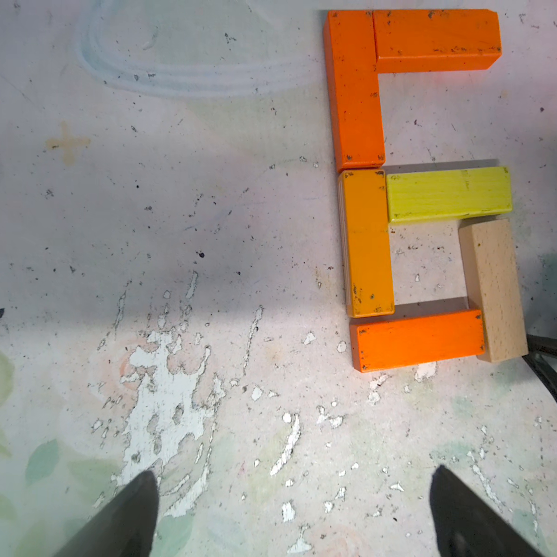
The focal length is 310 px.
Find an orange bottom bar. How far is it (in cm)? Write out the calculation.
Pixel: (419, 340)
Opposite edges: (412, 304), (421, 363)
Span in the image = √((421 − 412)² + (363 − 304)²) = 60 px
Actual span ≈ 3.9 cm
Distance from the camera = focal length × actual span ÷ span in the image = 310 × 3.9 ÷ 60 = 20.1 cm
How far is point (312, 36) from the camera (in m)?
0.203
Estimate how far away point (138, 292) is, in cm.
19.0
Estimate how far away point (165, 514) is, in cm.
19.4
